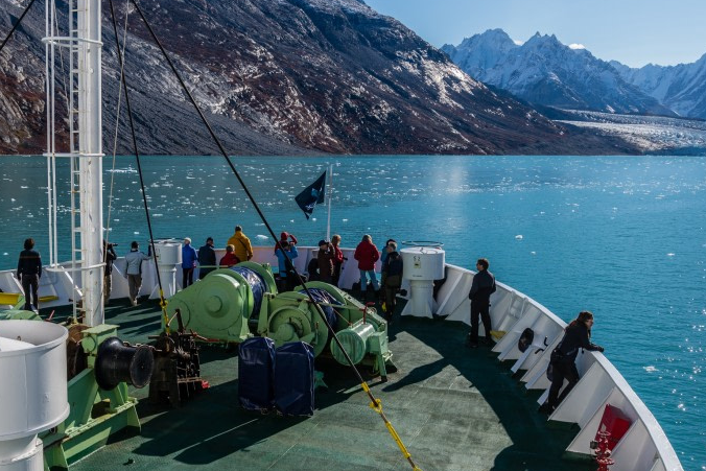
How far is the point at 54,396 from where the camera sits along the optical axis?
434 cm

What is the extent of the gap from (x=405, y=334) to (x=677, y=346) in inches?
599

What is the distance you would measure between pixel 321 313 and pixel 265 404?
1.53 meters

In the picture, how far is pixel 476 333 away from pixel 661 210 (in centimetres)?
6975

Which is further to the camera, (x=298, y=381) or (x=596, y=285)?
(x=596, y=285)

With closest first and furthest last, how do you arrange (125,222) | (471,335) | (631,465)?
(631,465)
(471,335)
(125,222)

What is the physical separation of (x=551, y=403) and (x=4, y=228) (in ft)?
156

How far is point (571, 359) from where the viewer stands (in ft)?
32.0

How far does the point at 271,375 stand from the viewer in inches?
383

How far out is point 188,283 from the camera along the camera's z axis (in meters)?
16.6

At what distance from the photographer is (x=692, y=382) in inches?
827

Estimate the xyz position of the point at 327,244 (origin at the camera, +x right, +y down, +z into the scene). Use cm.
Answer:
(-60, 22, 1610)

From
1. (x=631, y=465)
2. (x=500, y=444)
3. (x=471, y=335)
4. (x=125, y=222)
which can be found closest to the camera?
(x=631, y=465)

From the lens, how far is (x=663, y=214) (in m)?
71.7

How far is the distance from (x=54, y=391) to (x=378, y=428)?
5811mm

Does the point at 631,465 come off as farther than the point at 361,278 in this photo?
No

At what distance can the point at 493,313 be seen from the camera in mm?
14395

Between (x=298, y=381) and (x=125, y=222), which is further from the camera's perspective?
(x=125, y=222)

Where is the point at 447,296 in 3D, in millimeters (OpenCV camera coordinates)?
(2082, 1339, 15660)

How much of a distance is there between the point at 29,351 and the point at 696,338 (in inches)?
1047

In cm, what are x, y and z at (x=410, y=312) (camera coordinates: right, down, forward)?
(125, 168, 1535)

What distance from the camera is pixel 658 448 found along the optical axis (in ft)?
23.1

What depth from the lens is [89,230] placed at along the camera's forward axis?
361 inches
